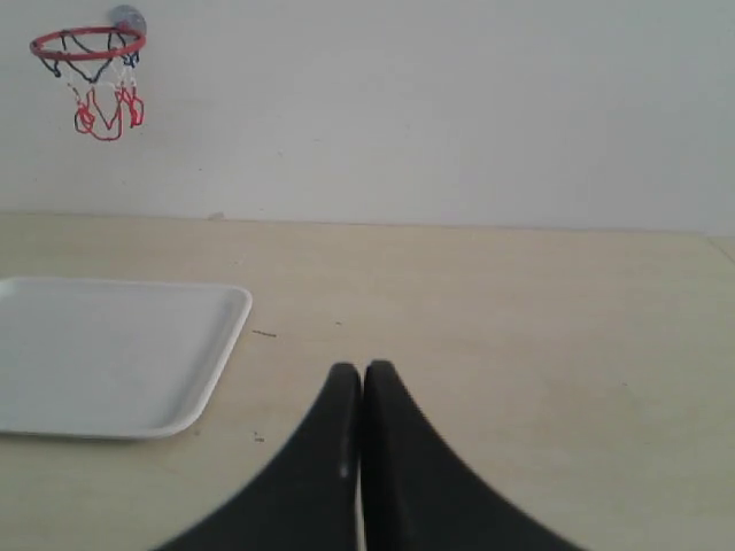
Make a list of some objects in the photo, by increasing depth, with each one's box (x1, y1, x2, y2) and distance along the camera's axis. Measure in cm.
- white tray: [0, 278, 252, 439], 46.0 cm
- red basketball hoop: [30, 25, 146, 141], 52.0 cm

